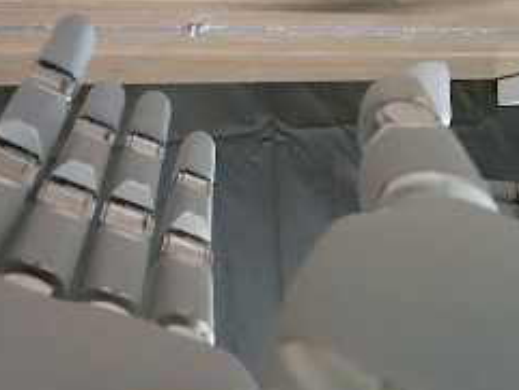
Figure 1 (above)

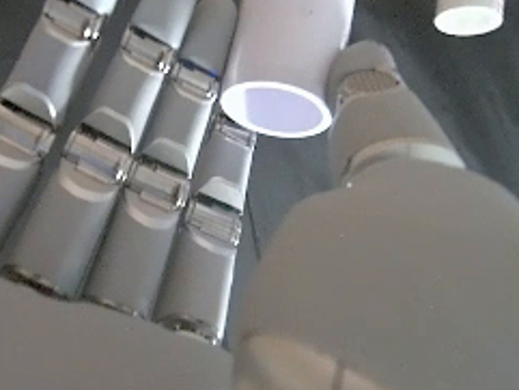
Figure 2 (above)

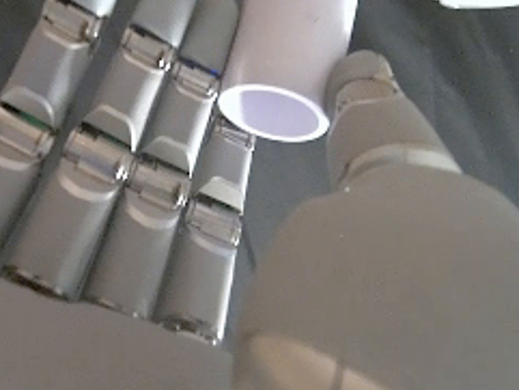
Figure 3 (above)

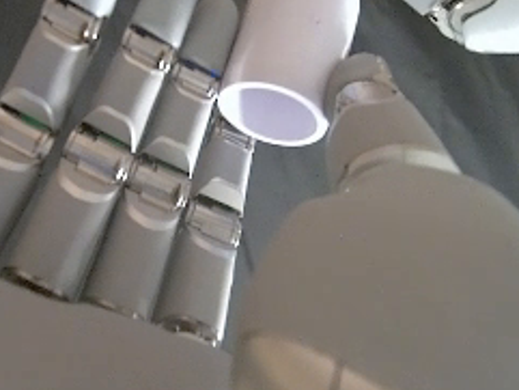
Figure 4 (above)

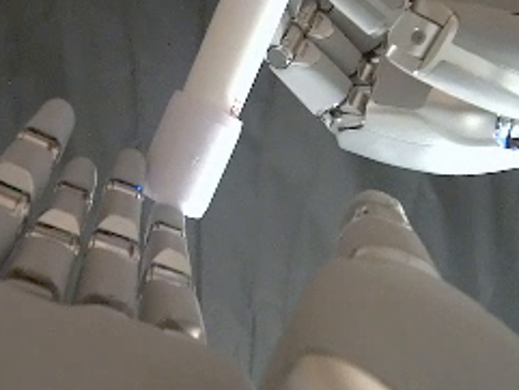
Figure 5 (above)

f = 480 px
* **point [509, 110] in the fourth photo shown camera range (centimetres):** 92.0
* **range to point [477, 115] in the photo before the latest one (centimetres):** 88.2
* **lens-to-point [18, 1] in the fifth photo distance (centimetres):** 48.7
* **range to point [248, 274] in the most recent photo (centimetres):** 75.9
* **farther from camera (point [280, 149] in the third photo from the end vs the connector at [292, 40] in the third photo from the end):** point [280, 149] in the third photo from the end
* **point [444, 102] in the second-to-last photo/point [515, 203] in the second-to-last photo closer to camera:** point [444, 102] in the second-to-last photo
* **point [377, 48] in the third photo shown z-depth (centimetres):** 76.6
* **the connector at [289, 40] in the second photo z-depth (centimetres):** 12.7
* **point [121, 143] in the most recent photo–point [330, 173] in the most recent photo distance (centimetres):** 33.3
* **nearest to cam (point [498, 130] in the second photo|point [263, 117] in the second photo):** point [263, 117] in the second photo
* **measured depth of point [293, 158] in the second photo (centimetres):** 71.5
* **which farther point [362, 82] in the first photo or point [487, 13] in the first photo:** point [362, 82] in the first photo
